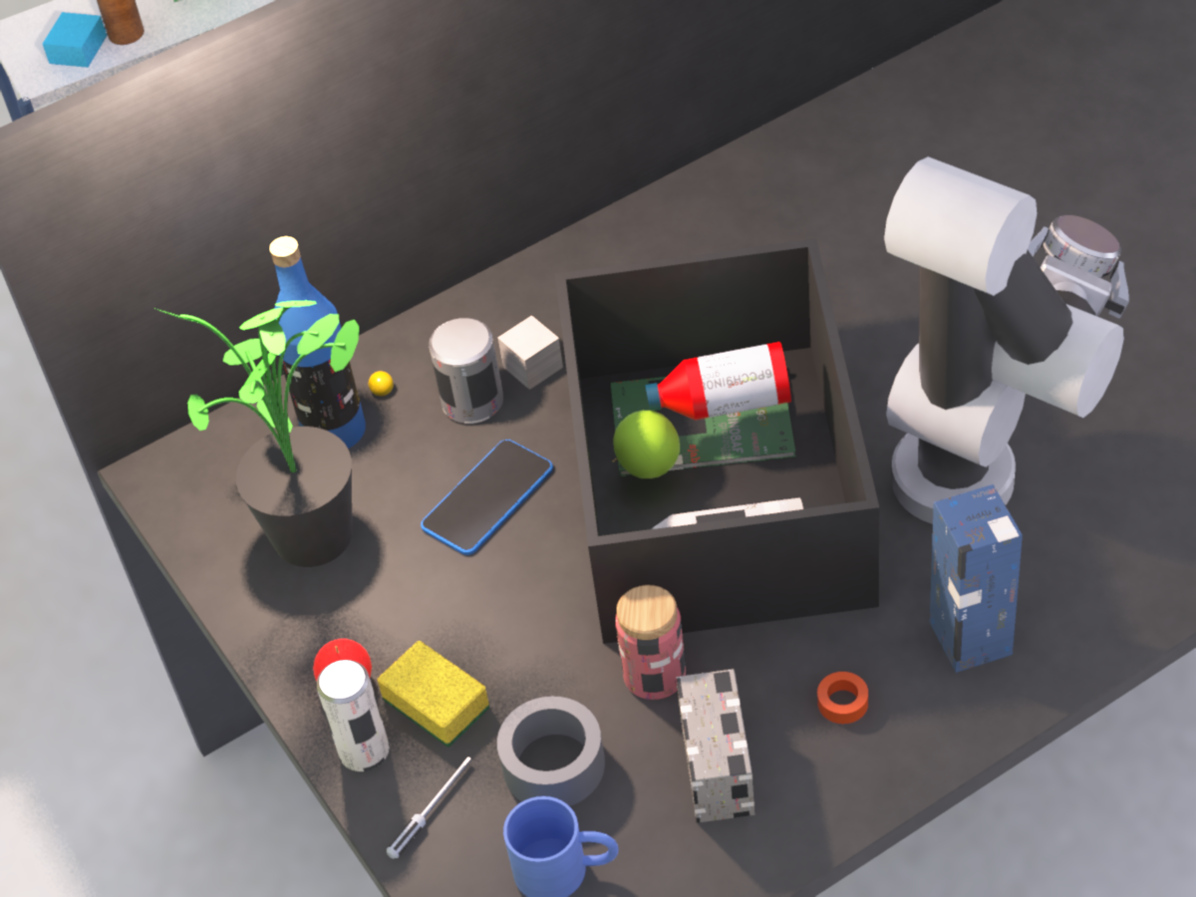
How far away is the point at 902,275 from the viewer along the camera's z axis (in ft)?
8.939

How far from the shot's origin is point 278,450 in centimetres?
247.4

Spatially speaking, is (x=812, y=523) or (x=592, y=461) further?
(x=592, y=461)

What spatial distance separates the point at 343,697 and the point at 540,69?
2.758 ft

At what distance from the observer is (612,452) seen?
8.453 feet

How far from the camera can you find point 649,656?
228.5 centimetres

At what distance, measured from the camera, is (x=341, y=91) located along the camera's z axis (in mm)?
2500

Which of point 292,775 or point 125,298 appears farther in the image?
point 292,775

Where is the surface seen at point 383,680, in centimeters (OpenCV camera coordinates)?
(-22.7, 24.4, 235.1)

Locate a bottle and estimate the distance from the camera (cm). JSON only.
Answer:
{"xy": [725, 383], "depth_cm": 246.9}

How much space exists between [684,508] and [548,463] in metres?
0.171

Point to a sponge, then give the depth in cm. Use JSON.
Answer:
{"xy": [434, 693], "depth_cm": 233.4}

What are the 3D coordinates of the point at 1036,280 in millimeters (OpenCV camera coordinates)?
(439, -168, 2234)

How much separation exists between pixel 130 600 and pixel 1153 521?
1567 millimetres

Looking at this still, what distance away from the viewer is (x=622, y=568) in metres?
2.309

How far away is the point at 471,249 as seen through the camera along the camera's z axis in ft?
9.116

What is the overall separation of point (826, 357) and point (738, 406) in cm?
11.3

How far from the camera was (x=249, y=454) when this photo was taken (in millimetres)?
2474
